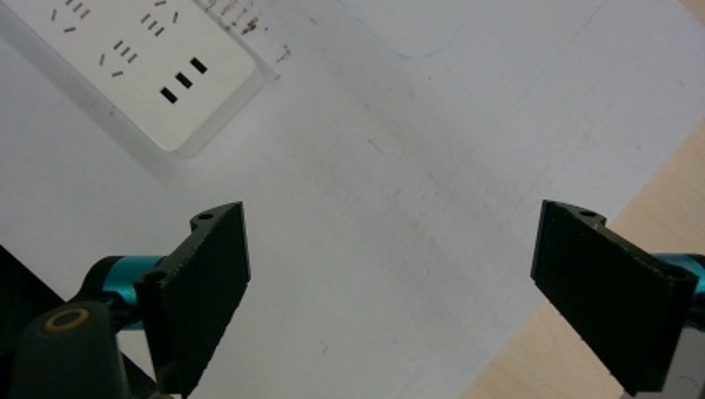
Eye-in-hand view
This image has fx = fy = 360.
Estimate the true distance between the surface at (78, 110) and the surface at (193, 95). 9.7 centimeters.
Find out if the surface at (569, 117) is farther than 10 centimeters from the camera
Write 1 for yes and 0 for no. 1
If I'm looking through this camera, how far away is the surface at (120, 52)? 23.5 centimeters.
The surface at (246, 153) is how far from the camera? 26.8 centimeters.
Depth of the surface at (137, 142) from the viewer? 26.3 centimeters.
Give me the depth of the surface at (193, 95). 23.7 centimeters.
